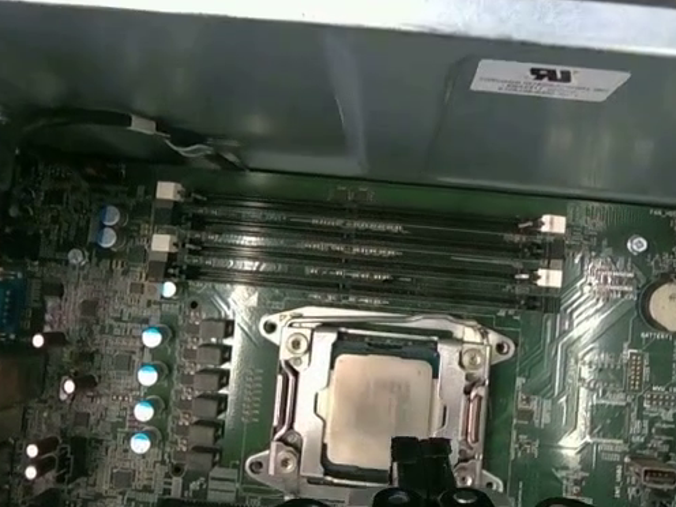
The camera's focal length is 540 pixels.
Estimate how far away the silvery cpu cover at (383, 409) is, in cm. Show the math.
True span ≈ 8.3 cm
Edges: (275, 399), (485, 420)
Apparent span = √((485 − 275)² + (420 − 399)²) = 211 px
Distance = focal length × true span ÷ apparent span = 540 × 8.3 ÷ 211 = 21.2 cm
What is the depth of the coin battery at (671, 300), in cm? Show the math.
True span ≈ 2.1 cm
Edges: (671, 280), (671, 331)
Apparent span = 331 − 280 = 51 px
Distance = focal length × true span ÷ apparent span = 540 × 2.1 ÷ 51 = 22.2 cm
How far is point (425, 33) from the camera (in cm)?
7.4
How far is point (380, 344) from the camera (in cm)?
21.5
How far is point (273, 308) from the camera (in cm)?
21.9
